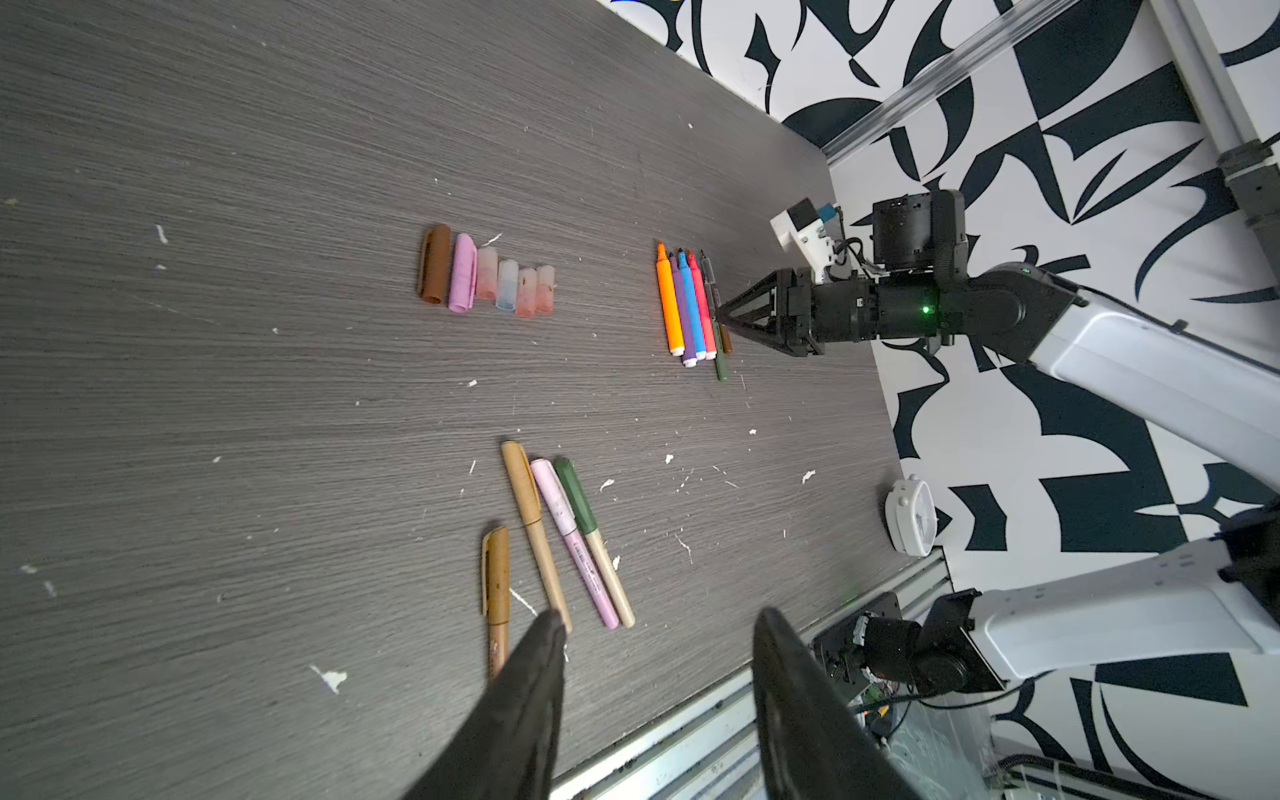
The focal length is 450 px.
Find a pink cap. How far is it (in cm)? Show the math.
Position in the image: (464, 251)
Edges: (460, 313), (468, 235)
Span in the image = sqrt((468 - 460)^2 + (313 - 235)^2) = 78 px
Real span: about 6.0 cm
Distance = focal length * real span / span in the image = 450 * 6.0 / 78 = 34.6 cm
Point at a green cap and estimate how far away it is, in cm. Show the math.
Position in the image: (562, 462)
Edges: (559, 457), (590, 532)
Span in the image = sqrt((590 - 559)^2 + (532 - 457)^2) = 81 px
Real span: about 6.0 cm
Distance = focal length * real span / span in the image = 450 * 6.0 / 81 = 33.3 cm
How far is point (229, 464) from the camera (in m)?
0.242
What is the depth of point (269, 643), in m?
0.235
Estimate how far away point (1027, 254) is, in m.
0.687
